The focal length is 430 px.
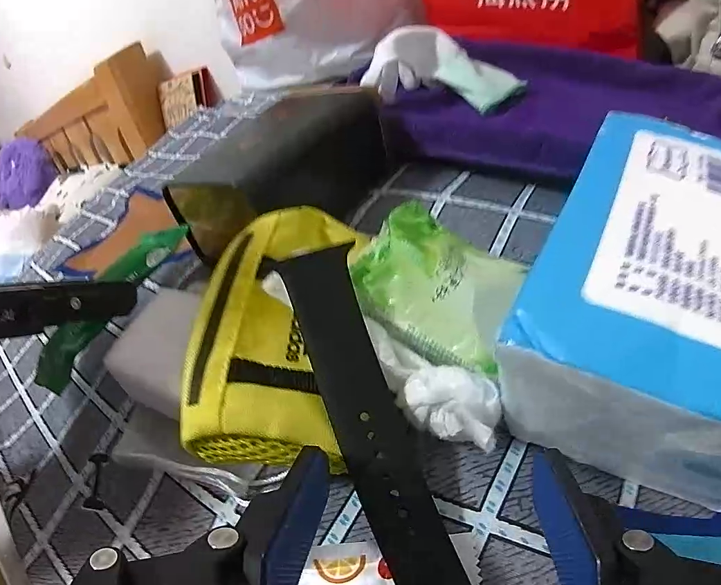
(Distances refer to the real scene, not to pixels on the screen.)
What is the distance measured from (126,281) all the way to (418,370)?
179mm

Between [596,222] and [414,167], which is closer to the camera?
[596,222]

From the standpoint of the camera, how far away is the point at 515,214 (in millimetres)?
216

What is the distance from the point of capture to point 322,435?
12.6cm

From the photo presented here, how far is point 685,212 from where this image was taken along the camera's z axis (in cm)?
11.1

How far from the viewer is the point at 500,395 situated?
0.120 meters

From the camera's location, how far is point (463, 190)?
9.50 inches

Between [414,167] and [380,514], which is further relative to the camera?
[414,167]

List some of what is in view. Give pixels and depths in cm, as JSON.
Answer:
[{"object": "black watch strap", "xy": [374, 416], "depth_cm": 12.3}, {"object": "tissue pack", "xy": [665, 305], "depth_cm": 9.1}, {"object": "yellow pouch", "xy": [257, 347], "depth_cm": 14.3}]

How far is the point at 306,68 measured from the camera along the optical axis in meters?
0.449

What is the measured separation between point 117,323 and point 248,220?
121mm

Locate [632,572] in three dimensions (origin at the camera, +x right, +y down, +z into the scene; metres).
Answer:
(0.047, 0.049, 0.052)

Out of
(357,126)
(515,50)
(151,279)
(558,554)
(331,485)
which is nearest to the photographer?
(558,554)

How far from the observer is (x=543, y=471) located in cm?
9.4

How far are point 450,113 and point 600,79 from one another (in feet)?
0.508

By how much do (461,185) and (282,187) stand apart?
108mm

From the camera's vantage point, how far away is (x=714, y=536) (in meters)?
0.083

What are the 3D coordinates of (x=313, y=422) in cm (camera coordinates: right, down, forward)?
(-1.5, 4.0, 12.8)
